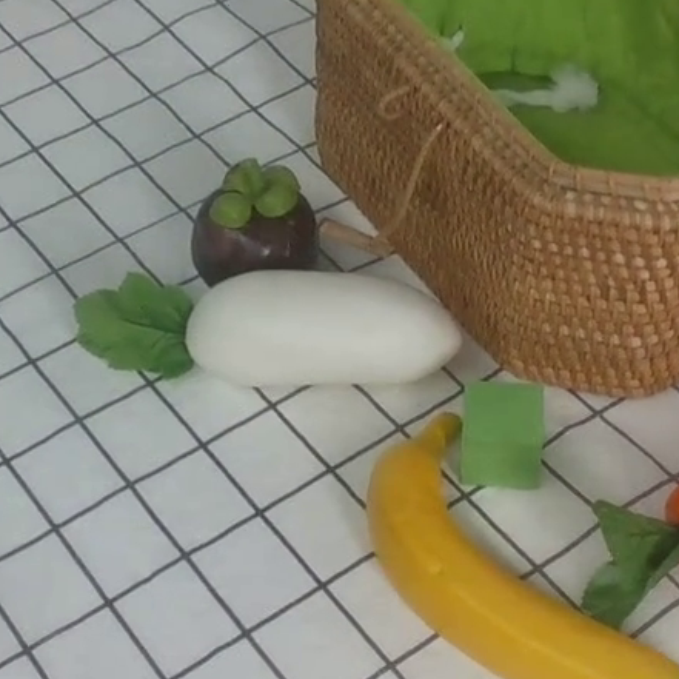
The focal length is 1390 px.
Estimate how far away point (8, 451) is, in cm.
65.7
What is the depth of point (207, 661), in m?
0.579
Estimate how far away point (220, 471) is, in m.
0.642
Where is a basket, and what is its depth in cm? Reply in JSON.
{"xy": [615, 277], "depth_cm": 59.3}
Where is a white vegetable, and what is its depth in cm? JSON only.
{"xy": [293, 328], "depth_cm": 64.3}
